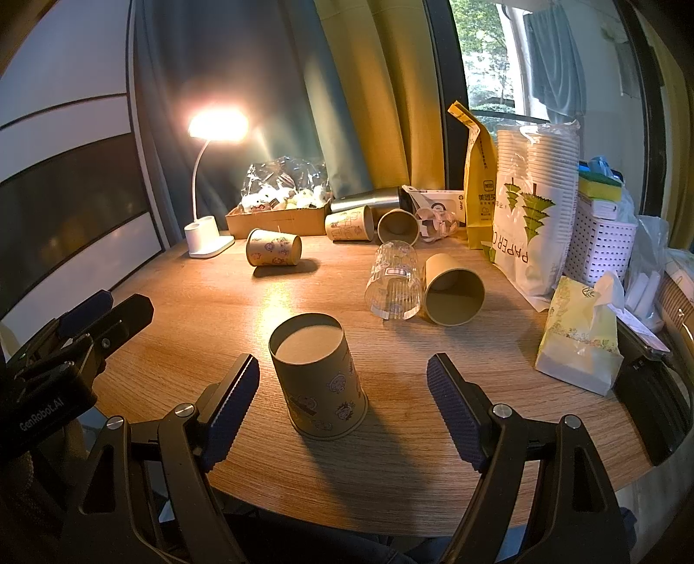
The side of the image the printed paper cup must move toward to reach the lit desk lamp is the left.
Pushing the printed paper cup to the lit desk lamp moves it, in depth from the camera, farther
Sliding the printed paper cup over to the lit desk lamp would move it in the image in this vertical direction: up.
